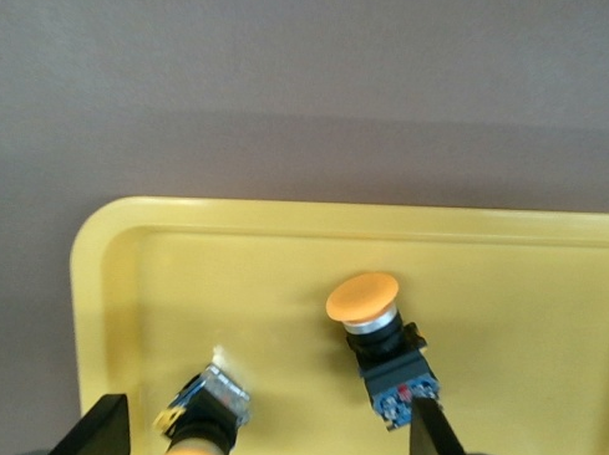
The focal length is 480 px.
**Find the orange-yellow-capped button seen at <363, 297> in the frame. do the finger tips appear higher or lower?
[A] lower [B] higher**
A

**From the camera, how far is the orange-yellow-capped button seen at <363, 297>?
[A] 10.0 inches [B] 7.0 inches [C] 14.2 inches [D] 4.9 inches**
A

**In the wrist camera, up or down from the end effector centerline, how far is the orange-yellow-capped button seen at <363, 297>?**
up 0.6 inches

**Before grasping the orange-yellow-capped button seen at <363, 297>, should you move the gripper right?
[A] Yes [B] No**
A

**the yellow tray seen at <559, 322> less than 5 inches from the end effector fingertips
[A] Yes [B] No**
B

